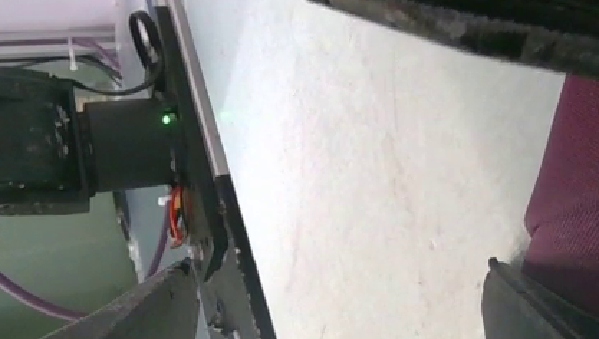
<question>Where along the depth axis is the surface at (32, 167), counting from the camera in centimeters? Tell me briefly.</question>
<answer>Around 38.1 cm.</answer>
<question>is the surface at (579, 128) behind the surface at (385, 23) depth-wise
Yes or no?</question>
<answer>Yes.</answer>
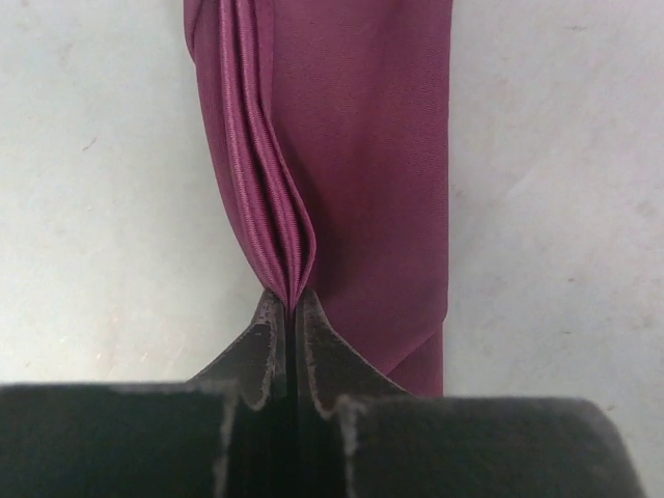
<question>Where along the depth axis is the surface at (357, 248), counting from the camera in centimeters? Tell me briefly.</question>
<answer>Around 15.3 cm.</answer>
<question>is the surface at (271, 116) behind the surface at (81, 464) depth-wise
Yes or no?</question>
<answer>Yes.</answer>
